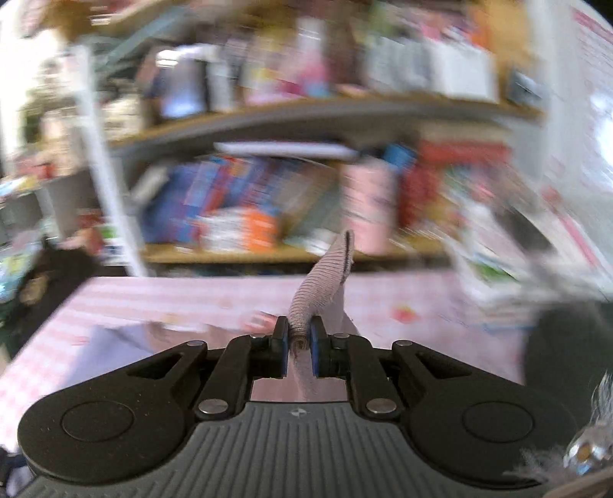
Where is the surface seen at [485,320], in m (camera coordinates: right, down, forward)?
(0.292, 0.101, 0.363)

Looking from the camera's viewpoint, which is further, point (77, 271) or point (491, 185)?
point (77, 271)

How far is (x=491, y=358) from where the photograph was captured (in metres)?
0.31

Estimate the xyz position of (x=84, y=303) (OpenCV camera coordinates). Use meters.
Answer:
(-0.507, 0.116, 0.544)

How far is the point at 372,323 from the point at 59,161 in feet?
2.60

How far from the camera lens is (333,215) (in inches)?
23.30

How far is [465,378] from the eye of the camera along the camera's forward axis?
59mm

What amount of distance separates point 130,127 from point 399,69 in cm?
52.5

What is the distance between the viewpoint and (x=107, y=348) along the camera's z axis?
0.39 metres

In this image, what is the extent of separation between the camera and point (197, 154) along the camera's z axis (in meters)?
0.60

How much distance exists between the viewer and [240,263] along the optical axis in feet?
2.02

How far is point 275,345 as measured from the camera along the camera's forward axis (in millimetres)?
95

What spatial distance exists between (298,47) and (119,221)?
53.6 centimetres

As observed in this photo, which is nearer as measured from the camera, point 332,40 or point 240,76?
point 332,40

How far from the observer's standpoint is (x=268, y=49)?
44.6 cm

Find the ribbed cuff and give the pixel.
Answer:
(322, 279)

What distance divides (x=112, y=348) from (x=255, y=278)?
1.015 ft

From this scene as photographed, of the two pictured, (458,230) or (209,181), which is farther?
(209,181)
